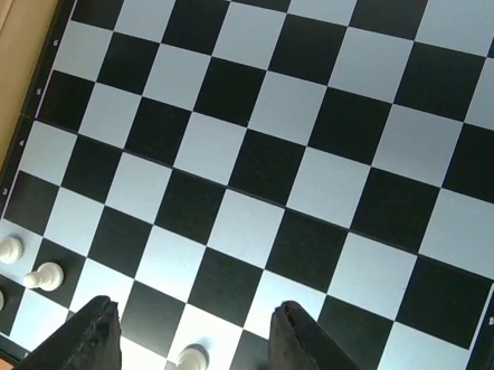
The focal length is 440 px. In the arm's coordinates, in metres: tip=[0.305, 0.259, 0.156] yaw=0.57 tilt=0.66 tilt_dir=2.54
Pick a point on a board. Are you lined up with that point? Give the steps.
Board: at (274, 114)
Spot straight below the gripper: (275, 262)
Gap right in the image ≈ 0.001 m
Gap up in the image ≈ 0.074 m
Image right, in the arm's axes = (cos(yaw), sin(yaw)) = (cos(0.57), sin(0.57)) = (0.842, 0.540)
Image up, in the arm's axes = (-sin(yaw), cos(yaw)) = (-0.540, 0.842)
Move = gap right × image right + gap up × image up = 0.001 × (0.842, 0.540) + 0.074 × (-0.540, 0.842) = (-0.039, 0.063) m
Goal = tip + move = (0.305, 0.259) + (-0.039, 0.063) = (0.266, 0.322) m
Length of the move = √((-0.039)² + 0.063²) = 0.074 m
Lined up (within 0.02 m)? 0.074 ≥ 0.02, so no
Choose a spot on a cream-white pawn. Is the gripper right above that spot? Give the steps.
Cream-white pawn: at (10, 248)
Spot straight below the gripper: (275, 262)
Gap right in the image ≈ -0.152 m
Gap up in the image ≈ 0.004 m
Image right, in the arm's axes = (cos(yaw), sin(yaw)) = (cos(0.57), sin(0.57)) = (0.842, 0.540)
Image up, in the arm's axes = (-sin(yaw), cos(yaw)) = (-0.540, 0.842)
Move = gap right × image right + gap up × image up = -0.152 × (0.842, 0.540) + 0.004 × (-0.540, 0.842) = (-0.130, -0.079) m
Goal = tip + move = (0.305, 0.259) + (-0.130, -0.079) = (0.175, 0.180) m
Length of the move = √((-0.130)² + (-0.079)²) = 0.152 m
Lined up (within 0.02 m)? 0.152 ≥ 0.02, so no
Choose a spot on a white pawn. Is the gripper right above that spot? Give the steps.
White pawn: at (48, 276)
Spot straight below the gripper: (275, 262)
Gap right in the image ≈ -0.124 m
Gap up in the image ≈ -0.011 m
Image right, in the arm's axes = (cos(yaw), sin(yaw)) = (cos(0.57), sin(0.57)) = (0.842, 0.540)
Image up, in the arm's axes = (-sin(yaw), cos(yaw)) = (-0.540, 0.842)
Move = gap right × image right + gap up × image up = -0.124 × (0.842, 0.540) + (-0.011) × (-0.540, 0.842) = (-0.098, -0.076) m
Goal = tip + move = (0.305, 0.259) + (-0.098, -0.076) = (0.207, 0.183) m
Length of the move = √((-0.098)² + (-0.076)²) = 0.124 m
Lined up (within 0.02 m)? 0.124 ≥ 0.02, so no
